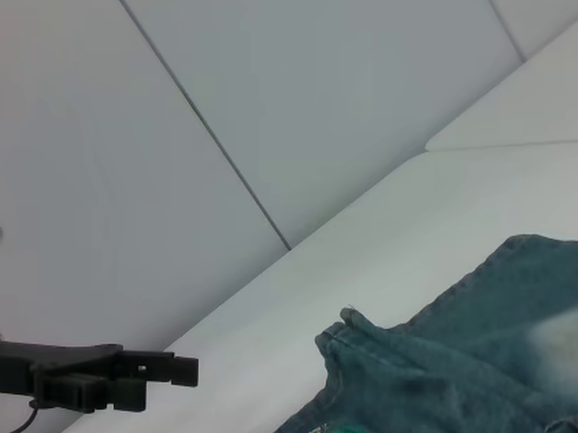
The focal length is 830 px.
I need the depth offset of the surface at (197, 145) relative to the surface at (359, 409), please. Give it in centimeters. Roughly is fine. 38 cm, approximately.
Is the surface at (71, 118) in excess of 42 cm from the lens? (yes/no) yes
Estimate how far from the lens the surface at (10, 430) is. Give it in centimeters. Roughly is fine. About 90 cm.
Distance, the surface at (76, 217) to the surface at (10, 430) (centimeters)? Roughly is fine. They're about 24 cm apart.
How far into the scene is the surface at (76, 217), counting from the camera (centimeters)? Roughly is fine. Close to 88 cm.
How far is the surface at (348, 22) from the surface at (199, 2) (centimeters)? Roughly is fine. Around 18 cm, point to point.
